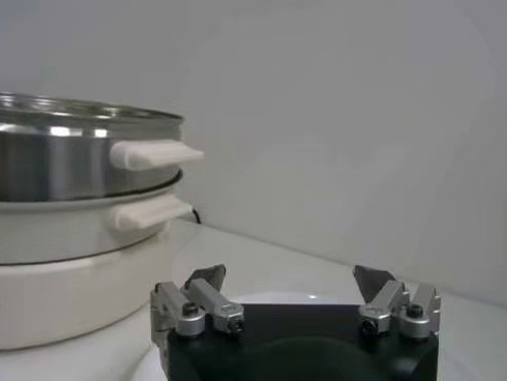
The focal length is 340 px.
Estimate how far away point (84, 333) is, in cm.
33.6
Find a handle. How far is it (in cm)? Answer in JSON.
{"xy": [137, 155], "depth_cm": 29.5}
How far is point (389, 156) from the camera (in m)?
0.53
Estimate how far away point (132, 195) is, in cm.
32.6
